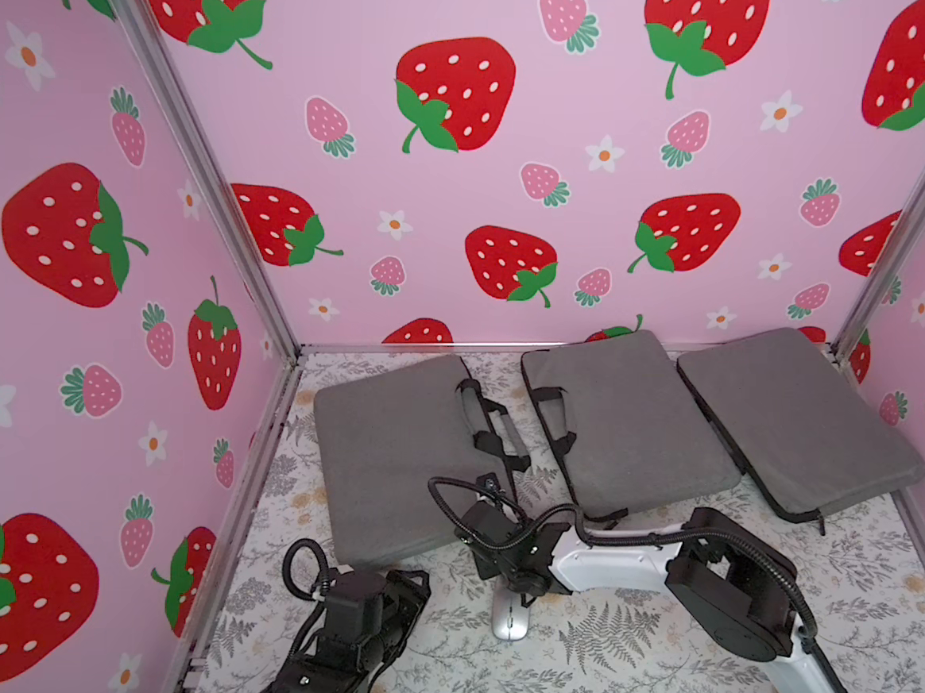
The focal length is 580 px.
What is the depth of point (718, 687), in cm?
81.6
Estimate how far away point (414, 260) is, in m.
1.11
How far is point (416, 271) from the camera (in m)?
1.14
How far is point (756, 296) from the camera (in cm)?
117.5
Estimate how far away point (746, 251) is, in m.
1.10
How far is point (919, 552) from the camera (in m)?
0.97
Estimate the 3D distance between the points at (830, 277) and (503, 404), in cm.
69.0
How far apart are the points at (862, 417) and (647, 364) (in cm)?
42.6
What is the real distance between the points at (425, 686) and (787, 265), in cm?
97.5
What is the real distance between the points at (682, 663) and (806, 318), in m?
0.77
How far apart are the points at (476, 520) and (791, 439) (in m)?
0.65
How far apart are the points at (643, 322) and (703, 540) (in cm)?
71.9
